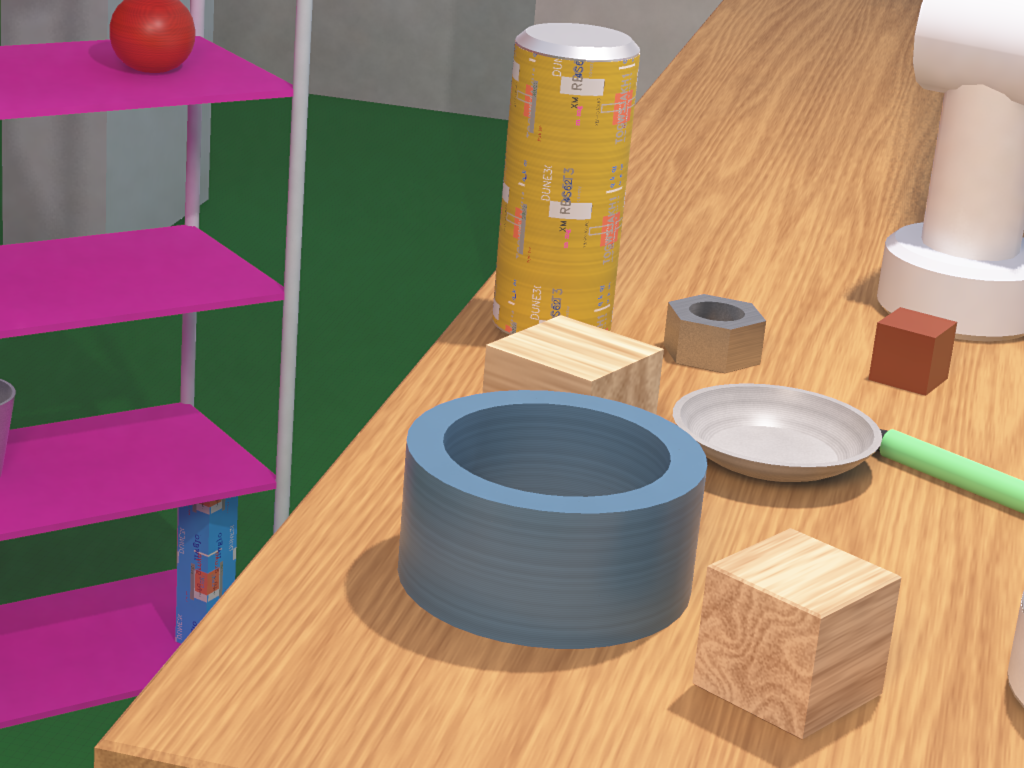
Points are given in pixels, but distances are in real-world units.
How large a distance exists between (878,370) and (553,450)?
0.23 m

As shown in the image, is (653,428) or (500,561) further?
(653,428)

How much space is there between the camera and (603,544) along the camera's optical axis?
0.67m

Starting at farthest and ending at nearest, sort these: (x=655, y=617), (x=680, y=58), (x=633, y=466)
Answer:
1. (x=680, y=58)
2. (x=633, y=466)
3. (x=655, y=617)

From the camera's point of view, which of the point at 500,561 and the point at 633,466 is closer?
the point at 500,561

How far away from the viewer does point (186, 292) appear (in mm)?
2009

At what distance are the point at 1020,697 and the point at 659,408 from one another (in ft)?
0.82

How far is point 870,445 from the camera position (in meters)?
0.81

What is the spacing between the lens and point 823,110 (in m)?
1.36

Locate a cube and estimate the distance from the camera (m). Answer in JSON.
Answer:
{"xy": [912, 351], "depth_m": 0.906}

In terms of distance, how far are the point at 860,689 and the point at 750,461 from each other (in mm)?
152

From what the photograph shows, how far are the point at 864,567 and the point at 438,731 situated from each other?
14.1 cm

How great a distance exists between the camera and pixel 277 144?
13.033ft

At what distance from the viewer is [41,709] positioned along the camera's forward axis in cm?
205.2

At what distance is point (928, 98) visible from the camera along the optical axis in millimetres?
1418

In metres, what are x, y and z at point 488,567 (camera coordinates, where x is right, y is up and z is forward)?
(-0.007, -0.058, 0.670)

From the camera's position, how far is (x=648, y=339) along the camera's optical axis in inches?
37.22

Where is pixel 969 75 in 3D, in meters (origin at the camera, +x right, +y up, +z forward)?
(0.205, 0.138, 0.948)
